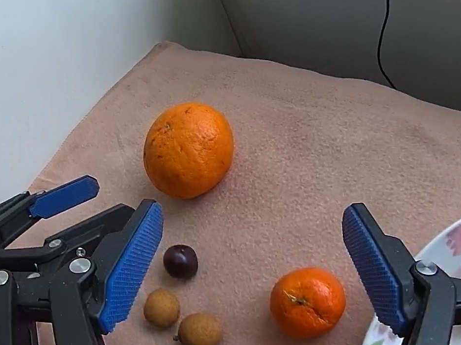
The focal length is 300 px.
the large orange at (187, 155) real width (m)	0.065
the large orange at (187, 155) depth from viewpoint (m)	0.198
